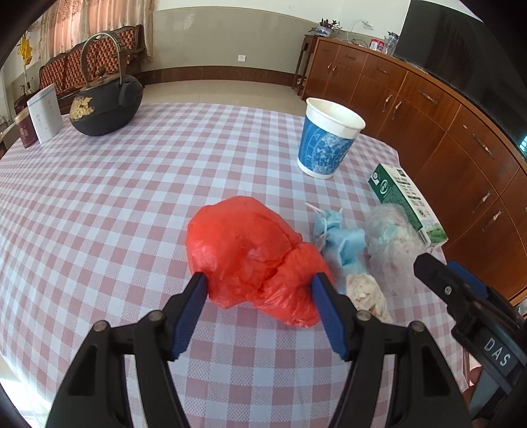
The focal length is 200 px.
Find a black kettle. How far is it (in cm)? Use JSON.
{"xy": [108, 101], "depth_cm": 19.8}
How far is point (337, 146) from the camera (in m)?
0.189
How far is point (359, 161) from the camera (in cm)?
28.4
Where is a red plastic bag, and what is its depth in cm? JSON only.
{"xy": [251, 257], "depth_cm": 11.0}
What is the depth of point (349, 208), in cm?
21.3
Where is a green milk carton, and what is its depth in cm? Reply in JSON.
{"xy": [390, 183], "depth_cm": 20.9}
